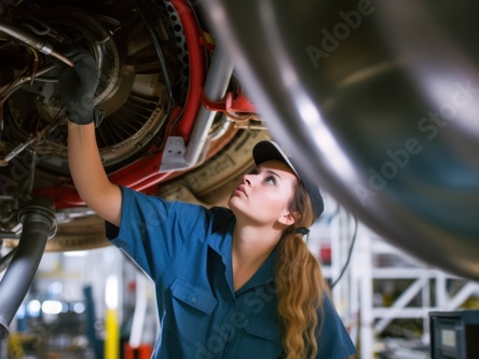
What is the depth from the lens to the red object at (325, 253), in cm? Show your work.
Opposite edges: (325, 244), (325, 265)
Actual size across the line of sight ≈ 25.8 cm
Apparent size = 265 − 244 = 21 px
Focal length ≈ 620 px
Distance = focal length × actual size ÷ apparent size = 620 × 25.8 ÷ 21 = 761.7 cm
